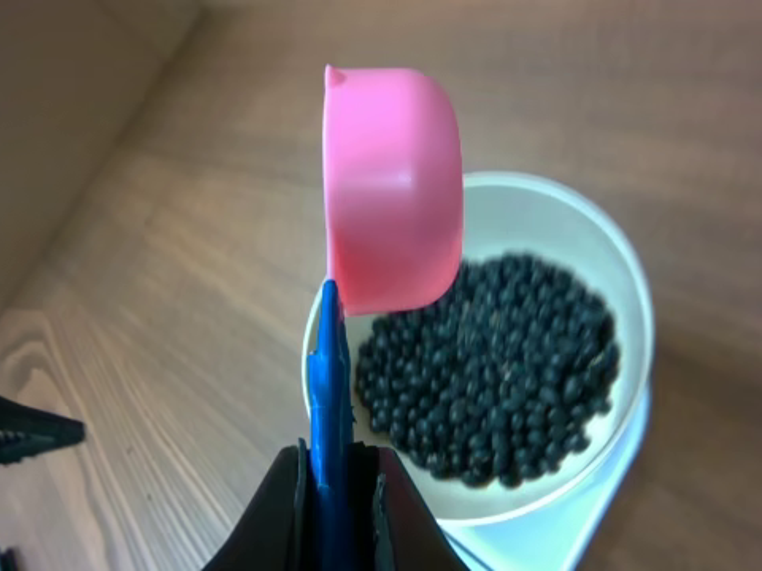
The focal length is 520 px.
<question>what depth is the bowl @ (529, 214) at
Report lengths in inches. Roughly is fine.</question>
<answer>10 inches</answer>
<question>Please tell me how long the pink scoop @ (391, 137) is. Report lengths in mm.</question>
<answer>65 millimeters</answer>
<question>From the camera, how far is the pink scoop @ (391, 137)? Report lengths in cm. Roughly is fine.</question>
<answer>13 centimeters</answer>
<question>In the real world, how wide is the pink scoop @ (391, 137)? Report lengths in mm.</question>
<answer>35 millimeters</answer>
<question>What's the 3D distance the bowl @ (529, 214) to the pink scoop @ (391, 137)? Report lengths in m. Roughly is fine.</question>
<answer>0.16 meters</answer>
